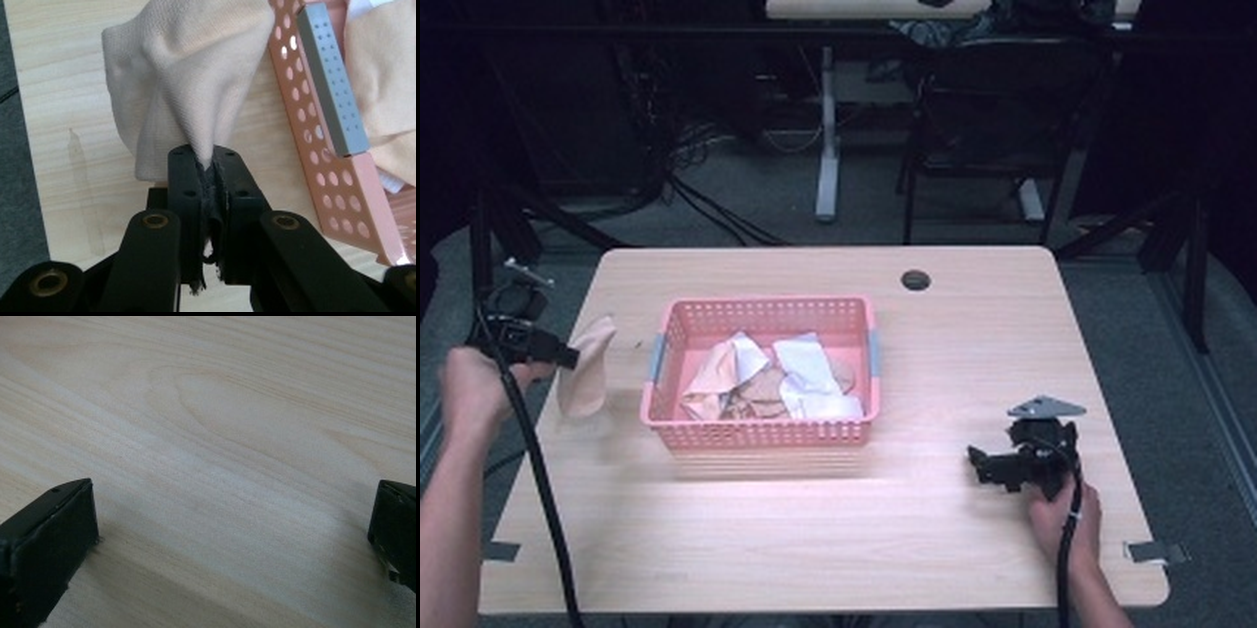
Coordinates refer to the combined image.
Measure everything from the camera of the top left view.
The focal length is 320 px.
<question>the depth at the pink basket at column 332, row 178 in m?</question>
<answer>approx. 0.21 metres</answer>
<question>the depth at the sock at column 186, row 74 in m?</question>
<answer>approx. 0.11 metres</answer>
<question>the depth at the spot at pixel column 93, row 237 in m?</question>
<answer>approx. 0.21 metres</answer>
<question>the depth at the spot at pixel column 407, row 133 in m?</question>
<answer>approx. 0.22 metres</answer>
